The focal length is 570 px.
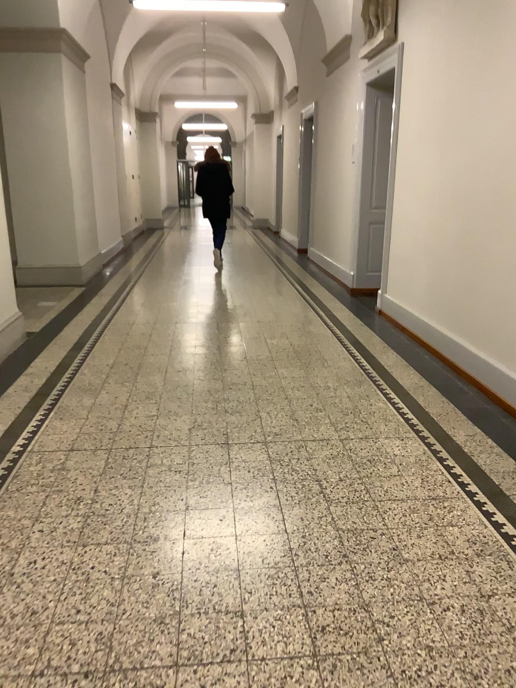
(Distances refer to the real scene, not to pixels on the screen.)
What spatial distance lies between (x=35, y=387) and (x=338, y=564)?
2.43 meters

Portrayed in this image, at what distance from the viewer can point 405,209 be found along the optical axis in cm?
484

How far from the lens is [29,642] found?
170 centimetres

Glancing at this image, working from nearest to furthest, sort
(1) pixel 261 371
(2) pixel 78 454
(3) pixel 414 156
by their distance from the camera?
(2) pixel 78 454 → (1) pixel 261 371 → (3) pixel 414 156

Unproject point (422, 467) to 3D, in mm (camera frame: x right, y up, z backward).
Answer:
(780, -620, -2684)

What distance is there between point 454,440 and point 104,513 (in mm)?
1771

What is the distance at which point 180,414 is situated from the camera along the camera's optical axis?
328cm

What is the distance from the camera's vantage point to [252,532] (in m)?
2.20

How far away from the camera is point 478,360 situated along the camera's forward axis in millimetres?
3660

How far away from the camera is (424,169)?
4594 millimetres

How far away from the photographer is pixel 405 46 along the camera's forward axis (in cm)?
473

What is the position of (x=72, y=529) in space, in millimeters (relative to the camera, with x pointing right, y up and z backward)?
(-718, -751, -2211)

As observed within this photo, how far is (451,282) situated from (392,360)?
0.72m

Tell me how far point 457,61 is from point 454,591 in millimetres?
3589

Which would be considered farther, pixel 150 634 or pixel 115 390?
pixel 115 390

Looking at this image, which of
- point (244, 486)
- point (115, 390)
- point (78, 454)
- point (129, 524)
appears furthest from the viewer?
point (115, 390)

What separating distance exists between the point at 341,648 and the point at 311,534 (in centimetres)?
53

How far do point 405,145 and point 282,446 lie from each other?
3043 millimetres

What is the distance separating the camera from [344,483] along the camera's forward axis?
2547 millimetres

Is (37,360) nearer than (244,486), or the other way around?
(244,486)

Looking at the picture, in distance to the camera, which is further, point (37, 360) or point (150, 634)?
point (37, 360)

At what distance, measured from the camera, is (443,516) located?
2293mm

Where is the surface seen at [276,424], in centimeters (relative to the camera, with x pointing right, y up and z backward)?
(11, -49, -315)
